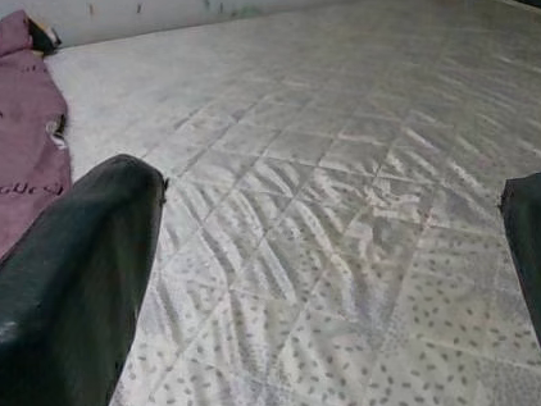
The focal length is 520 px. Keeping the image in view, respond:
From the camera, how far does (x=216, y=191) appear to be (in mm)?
770

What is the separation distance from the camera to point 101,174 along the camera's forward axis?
0.281 feet

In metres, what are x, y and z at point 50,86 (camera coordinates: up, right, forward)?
(0.233, -0.436, 1.037)

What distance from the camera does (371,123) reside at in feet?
2.970

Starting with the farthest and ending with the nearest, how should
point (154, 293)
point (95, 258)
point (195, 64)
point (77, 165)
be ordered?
point (195, 64)
point (77, 165)
point (154, 293)
point (95, 258)

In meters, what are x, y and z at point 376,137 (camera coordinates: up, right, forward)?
(0.111, 0.179, 0.868)

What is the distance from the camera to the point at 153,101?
1021 millimetres

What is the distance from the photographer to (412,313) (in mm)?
569

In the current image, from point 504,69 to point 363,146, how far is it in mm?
453

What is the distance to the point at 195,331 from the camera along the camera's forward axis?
57.2cm

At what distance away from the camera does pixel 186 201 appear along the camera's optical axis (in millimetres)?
754

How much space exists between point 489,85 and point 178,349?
0.798m

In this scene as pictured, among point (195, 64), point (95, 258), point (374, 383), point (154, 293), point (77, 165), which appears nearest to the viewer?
point (95, 258)

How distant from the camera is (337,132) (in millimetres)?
886

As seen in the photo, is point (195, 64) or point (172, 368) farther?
point (195, 64)

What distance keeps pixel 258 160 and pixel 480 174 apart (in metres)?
0.339

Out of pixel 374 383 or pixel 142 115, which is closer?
pixel 374 383

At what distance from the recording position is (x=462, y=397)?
49.0cm

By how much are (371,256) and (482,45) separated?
0.790 meters

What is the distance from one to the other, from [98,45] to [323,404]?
109.4 centimetres

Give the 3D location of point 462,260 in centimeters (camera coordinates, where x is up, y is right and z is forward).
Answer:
(-6.9, 23.1, 62.7)

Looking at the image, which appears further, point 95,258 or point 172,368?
point 172,368

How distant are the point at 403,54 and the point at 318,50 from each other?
196 mm
